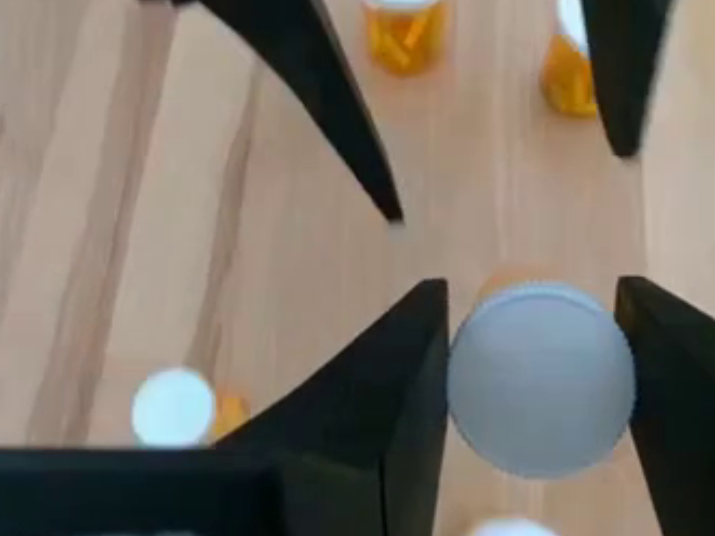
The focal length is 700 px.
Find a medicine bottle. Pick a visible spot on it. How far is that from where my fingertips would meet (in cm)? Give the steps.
Where the fingertips would meet: pixel (528, 304), depth: about 10.9 cm
Medicine bottle: pixel (538, 381), depth: about 9.4 cm
Ahead = object depth - fingertip depth = 9.4 - 10.9 = -1.5 cm
Right of the fingertips: about 0.0 cm
Down from the fingertips: about 0.8 cm
Straight-line distance = sqrt(ahead^2 + right^2 + down^2) = sqrt((-1.5)^2 + 0.0^2 + 0.8^2) = 1.7 cm
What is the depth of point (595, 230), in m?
0.324
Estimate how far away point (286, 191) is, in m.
0.323
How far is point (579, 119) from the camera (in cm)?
34.4
